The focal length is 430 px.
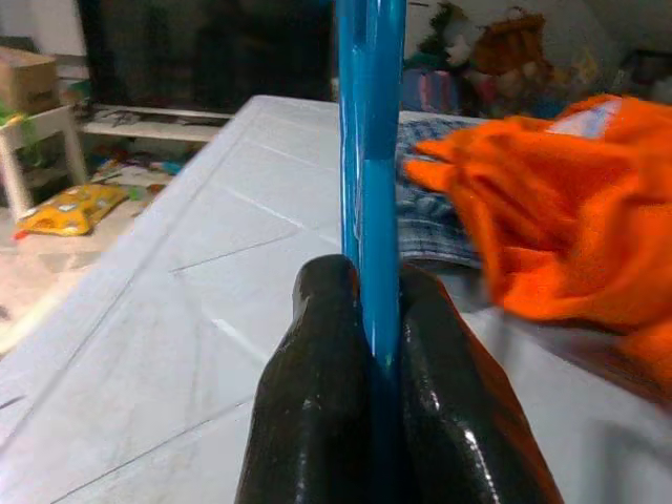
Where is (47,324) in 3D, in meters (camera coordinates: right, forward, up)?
(-0.145, 0.212, -0.036)

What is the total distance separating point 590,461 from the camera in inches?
6.66

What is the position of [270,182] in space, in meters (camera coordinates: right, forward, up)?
(-0.064, 0.407, 0.068)

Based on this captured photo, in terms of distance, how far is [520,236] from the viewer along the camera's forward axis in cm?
24.8

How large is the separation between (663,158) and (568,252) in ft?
0.230

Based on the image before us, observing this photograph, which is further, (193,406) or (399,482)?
(193,406)

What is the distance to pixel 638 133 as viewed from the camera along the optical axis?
0.245m

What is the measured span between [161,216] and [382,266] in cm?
29.3

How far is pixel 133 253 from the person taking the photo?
0.908ft

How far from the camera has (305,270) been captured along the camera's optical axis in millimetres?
93

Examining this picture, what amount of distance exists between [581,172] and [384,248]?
0.211 meters

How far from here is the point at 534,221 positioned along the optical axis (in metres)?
0.243

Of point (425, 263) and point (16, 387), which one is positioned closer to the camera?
point (16, 387)

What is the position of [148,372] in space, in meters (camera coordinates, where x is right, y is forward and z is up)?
(-0.085, 0.190, -0.054)

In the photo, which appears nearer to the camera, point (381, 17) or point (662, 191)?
point (381, 17)

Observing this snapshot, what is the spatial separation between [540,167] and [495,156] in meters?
0.027

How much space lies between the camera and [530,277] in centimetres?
22.8

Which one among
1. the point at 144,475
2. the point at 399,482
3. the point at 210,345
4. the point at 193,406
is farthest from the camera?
the point at 210,345

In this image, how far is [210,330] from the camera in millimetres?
218

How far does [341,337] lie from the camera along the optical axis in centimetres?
6.7

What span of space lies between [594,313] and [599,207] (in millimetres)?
50

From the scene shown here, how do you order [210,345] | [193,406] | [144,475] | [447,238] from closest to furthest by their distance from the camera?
[144,475] → [193,406] → [210,345] → [447,238]

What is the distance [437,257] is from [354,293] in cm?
17.0
